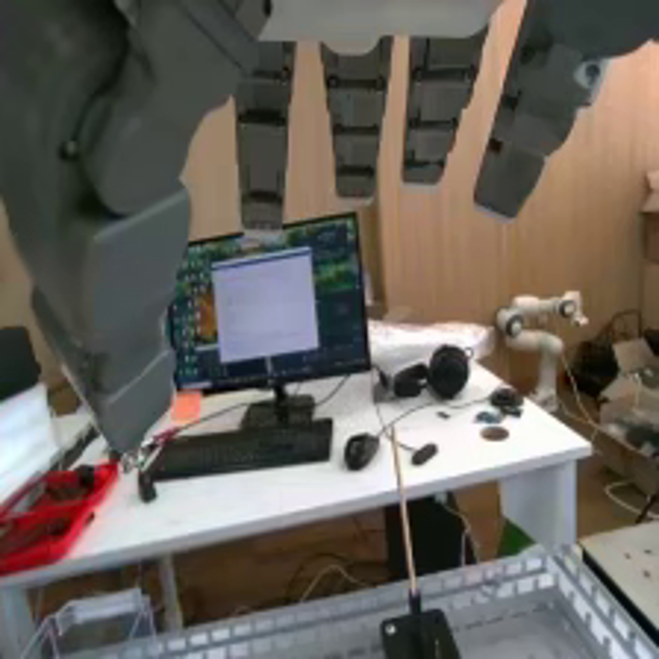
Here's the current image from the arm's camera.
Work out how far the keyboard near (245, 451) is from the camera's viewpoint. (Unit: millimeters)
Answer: 962 mm
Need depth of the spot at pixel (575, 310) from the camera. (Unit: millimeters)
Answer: 2565 mm
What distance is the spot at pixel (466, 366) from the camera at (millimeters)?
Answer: 1066 mm
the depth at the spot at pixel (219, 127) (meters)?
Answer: 2.554 m
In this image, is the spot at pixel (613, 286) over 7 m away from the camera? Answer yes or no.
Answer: No
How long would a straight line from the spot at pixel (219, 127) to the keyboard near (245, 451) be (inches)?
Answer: 80.7 in
